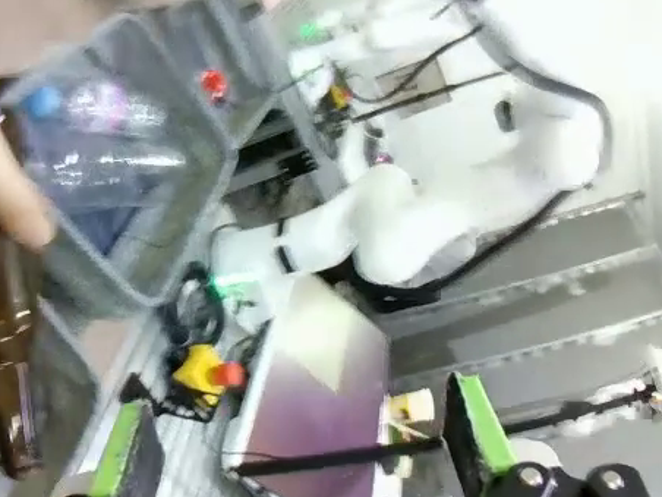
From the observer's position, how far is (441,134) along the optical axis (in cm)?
321.4

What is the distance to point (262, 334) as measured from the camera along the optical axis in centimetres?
106.6

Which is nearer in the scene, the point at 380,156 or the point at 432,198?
the point at 432,198

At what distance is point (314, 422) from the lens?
102.2 cm

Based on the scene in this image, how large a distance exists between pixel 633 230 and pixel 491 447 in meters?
3.95

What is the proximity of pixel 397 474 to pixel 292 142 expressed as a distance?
1347mm

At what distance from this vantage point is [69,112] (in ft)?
1.61

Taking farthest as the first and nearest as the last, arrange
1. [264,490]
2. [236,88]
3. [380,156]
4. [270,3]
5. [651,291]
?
1. [651,291]
2. [380,156]
3. [270,3]
4. [236,88]
5. [264,490]

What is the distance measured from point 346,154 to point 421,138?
1.26 metres

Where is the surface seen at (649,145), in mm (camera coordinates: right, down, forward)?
(2179, -699, 3125)

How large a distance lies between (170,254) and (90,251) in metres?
0.12

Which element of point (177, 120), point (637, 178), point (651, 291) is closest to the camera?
point (177, 120)

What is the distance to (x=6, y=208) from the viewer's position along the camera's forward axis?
218 millimetres

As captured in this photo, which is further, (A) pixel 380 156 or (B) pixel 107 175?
(A) pixel 380 156

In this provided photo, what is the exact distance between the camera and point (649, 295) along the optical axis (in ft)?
9.93

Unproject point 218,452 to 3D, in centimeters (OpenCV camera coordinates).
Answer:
(-19.2, 35.8, 87.1)

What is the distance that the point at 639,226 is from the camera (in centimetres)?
341.6

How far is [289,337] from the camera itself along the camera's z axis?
1100 mm

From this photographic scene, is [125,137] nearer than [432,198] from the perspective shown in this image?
Yes

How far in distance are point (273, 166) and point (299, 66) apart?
0.42m

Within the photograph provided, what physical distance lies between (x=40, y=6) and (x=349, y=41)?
1515 mm

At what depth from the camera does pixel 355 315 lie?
1.34 m

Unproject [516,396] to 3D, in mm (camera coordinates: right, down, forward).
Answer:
(1121, 869, 2968)
